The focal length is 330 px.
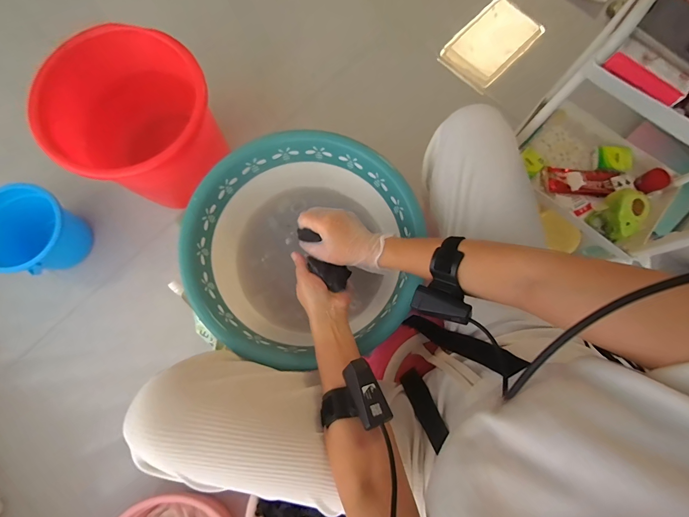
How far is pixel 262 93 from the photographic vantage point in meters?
1.76

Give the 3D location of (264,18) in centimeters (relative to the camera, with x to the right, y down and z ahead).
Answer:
(-38.5, -115.3, 162.5)

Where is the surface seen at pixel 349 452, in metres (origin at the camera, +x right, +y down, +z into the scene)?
(0.006, 0.214, 0.364)

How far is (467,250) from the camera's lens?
38.7 centimetres

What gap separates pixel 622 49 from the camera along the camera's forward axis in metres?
0.38

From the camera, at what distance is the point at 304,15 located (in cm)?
155.9

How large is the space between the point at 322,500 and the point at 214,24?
2.00 metres

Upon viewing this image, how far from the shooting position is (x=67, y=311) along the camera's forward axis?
0.92 metres

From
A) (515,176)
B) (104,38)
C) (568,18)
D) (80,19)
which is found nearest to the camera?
(515,176)

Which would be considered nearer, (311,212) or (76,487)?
(311,212)

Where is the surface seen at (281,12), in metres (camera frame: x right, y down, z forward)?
(-0.297, -1.161, 1.599)

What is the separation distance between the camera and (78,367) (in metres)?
0.94

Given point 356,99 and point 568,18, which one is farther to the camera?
point 356,99

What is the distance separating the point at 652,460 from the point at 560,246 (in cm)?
68.2

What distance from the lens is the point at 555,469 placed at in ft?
0.74

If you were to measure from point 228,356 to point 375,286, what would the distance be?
10.93 inches

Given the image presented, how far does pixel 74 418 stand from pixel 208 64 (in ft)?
5.24

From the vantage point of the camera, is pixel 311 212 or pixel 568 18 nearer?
pixel 311 212

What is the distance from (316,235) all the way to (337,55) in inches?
56.66

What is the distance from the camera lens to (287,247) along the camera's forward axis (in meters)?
0.62

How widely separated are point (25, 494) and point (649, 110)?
1416 mm

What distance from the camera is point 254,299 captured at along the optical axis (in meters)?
0.61

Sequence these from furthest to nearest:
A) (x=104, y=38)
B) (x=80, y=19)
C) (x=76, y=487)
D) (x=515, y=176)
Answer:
(x=80, y=19), (x=76, y=487), (x=104, y=38), (x=515, y=176)
